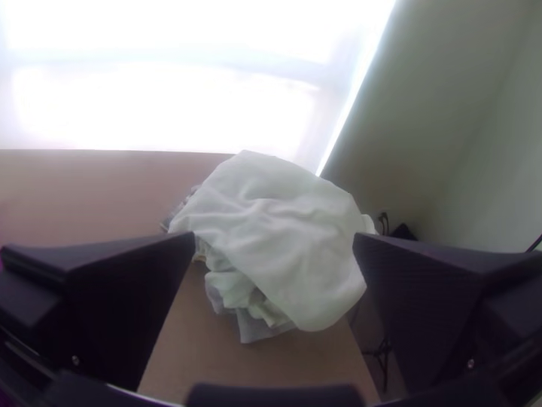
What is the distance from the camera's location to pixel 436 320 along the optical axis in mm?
53

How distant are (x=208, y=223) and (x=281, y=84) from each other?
562 millimetres

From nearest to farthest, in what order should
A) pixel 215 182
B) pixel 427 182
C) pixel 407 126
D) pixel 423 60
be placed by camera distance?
pixel 215 182
pixel 423 60
pixel 407 126
pixel 427 182

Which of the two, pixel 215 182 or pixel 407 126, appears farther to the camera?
pixel 407 126

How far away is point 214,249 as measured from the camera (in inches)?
12.06

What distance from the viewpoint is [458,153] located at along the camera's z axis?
1166 mm

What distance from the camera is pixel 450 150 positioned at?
44.37 inches

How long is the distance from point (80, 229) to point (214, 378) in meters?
0.323

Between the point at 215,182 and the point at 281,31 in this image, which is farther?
the point at 281,31

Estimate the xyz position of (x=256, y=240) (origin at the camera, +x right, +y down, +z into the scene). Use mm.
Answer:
(-17, 44, 301)

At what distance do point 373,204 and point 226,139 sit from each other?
0.865m

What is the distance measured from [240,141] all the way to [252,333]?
0.647m

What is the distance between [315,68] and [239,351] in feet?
2.431

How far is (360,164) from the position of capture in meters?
1.049

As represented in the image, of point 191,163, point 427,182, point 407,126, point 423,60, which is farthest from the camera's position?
point 427,182

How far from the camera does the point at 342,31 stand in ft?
2.019

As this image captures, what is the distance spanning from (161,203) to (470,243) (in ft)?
5.100

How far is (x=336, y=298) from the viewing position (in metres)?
0.292

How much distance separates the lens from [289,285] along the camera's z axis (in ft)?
0.933

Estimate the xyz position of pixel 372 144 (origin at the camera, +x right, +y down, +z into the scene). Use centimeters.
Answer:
(41.1, -23.3, 97.3)

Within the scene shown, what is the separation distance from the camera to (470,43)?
2.207ft

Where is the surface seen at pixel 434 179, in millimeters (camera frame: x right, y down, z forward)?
(951, -113, 1286)

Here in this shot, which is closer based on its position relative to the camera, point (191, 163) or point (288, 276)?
point (288, 276)
